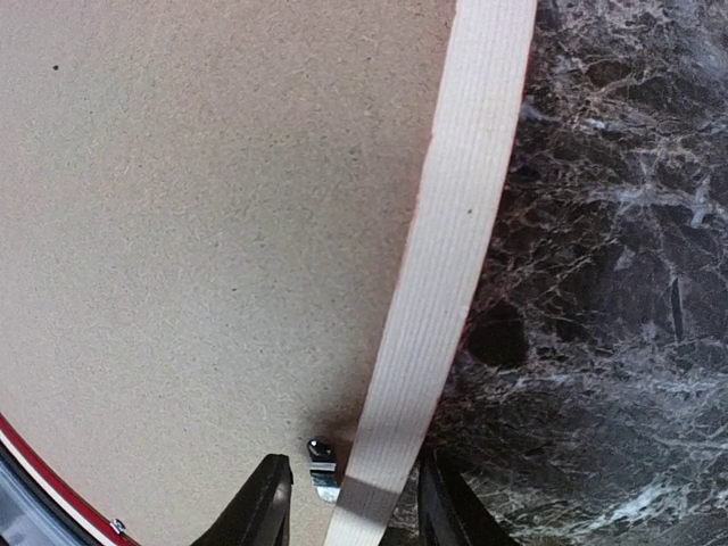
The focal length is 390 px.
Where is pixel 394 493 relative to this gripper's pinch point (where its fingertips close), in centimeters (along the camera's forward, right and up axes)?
(0.2, 1.1, -0.8)

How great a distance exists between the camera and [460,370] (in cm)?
9.7

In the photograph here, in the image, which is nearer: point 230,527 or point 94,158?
point 230,527

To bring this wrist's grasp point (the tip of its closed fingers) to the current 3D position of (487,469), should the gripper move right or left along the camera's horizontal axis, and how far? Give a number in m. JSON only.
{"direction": "right", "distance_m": 0.038}

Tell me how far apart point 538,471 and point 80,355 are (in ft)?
0.592

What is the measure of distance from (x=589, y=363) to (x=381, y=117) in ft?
0.265

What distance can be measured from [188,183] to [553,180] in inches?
3.91

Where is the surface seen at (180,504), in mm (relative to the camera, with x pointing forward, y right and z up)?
(140, -77, -102)

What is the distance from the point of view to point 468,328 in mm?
94

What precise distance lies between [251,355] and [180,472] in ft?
0.240

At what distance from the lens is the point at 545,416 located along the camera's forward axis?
0.299ft

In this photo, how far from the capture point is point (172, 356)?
4.77 inches

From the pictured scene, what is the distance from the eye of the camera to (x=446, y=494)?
0.072 meters

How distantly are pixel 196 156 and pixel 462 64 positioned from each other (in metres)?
0.077

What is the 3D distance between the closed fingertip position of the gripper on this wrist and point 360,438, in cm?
1.0

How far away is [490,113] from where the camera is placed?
0.072 meters

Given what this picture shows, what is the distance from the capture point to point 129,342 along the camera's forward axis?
0.416 ft

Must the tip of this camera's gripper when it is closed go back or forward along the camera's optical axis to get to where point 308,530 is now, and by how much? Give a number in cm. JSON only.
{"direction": "forward", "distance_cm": 2.7}

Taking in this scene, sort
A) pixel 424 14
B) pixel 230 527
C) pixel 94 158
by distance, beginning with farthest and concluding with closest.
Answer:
pixel 94 158, pixel 424 14, pixel 230 527

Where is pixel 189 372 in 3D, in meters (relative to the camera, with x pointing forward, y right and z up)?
(0.120, -0.055, -0.033)

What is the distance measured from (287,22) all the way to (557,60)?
0.071m

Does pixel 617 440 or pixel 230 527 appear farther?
pixel 617 440

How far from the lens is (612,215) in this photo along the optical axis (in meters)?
0.077

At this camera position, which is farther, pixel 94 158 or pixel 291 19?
pixel 94 158

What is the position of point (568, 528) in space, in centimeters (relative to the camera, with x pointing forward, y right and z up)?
(9.4, 6.9, -8.2)

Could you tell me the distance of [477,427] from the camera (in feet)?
0.321

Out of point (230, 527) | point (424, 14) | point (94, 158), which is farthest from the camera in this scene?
point (94, 158)
